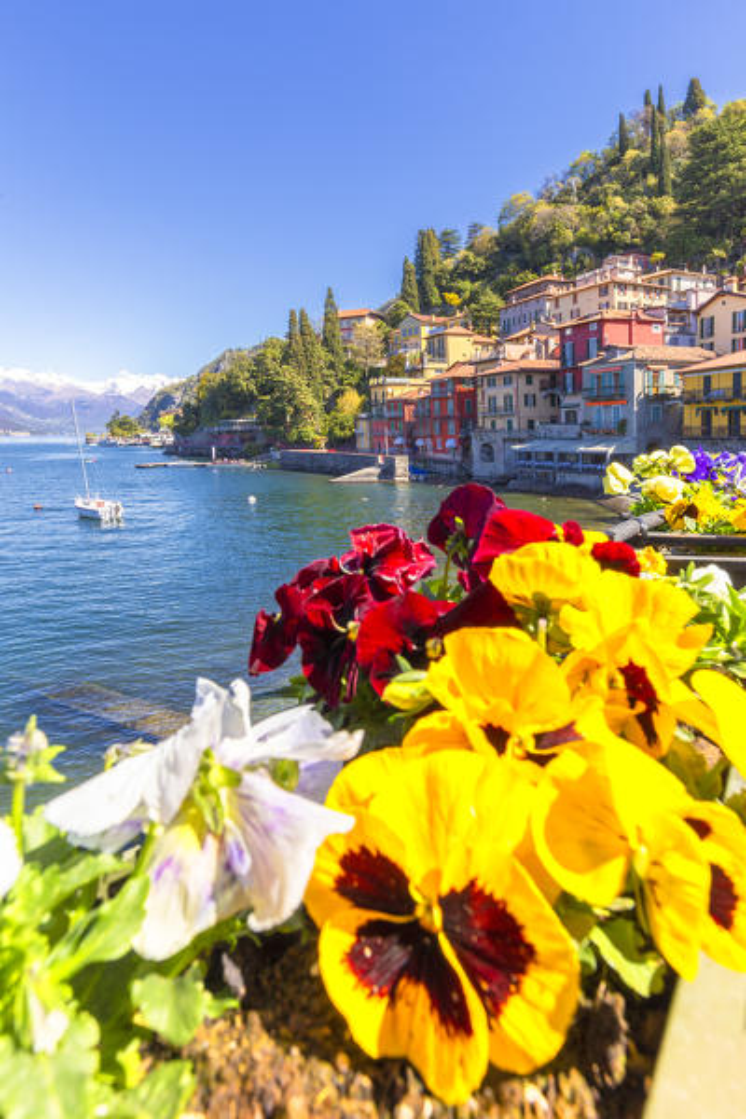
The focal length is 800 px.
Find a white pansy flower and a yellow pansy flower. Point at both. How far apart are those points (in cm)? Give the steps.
White pansy flower: at (241, 814), depth ≈ 16.0 cm
Yellow pansy flower: at (441, 922), depth ≈ 16.0 cm
Difference across the image ≈ 4.6 cm
Depth difference = 16.0 - 16.0 = 0.0 cm
Distance = √(difference across the image² + depth difference²) = √(4.6² + 0.0²) = 4.6 cm
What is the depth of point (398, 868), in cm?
16.1
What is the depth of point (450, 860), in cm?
16.0
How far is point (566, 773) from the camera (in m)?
0.16
